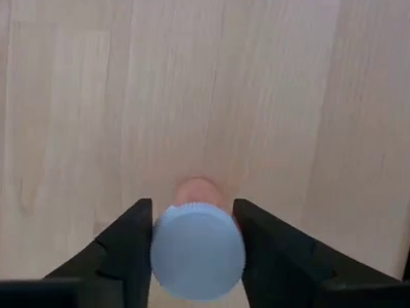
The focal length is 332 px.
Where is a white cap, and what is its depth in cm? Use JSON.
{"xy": [197, 251], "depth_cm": 8.8}
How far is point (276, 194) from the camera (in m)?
0.148
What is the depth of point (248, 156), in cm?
14.7
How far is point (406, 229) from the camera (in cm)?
14.5
